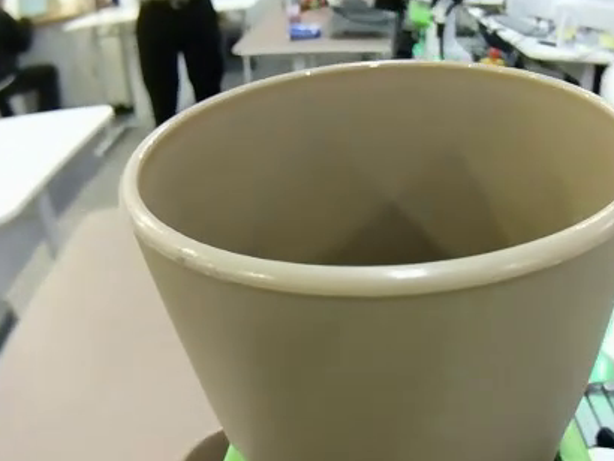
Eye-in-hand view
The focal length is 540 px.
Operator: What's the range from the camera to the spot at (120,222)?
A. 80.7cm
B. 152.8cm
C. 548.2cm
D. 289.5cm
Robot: A. 80.7cm
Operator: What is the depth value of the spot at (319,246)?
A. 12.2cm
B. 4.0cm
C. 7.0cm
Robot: A. 12.2cm
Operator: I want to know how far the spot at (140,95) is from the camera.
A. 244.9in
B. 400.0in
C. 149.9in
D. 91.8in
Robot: C. 149.9in
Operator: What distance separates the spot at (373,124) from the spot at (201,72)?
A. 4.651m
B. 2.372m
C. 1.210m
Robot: B. 2.372m
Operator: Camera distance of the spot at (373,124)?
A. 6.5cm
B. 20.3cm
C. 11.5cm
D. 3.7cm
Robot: C. 11.5cm
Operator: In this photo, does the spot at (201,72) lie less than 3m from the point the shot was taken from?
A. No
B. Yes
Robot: B. Yes
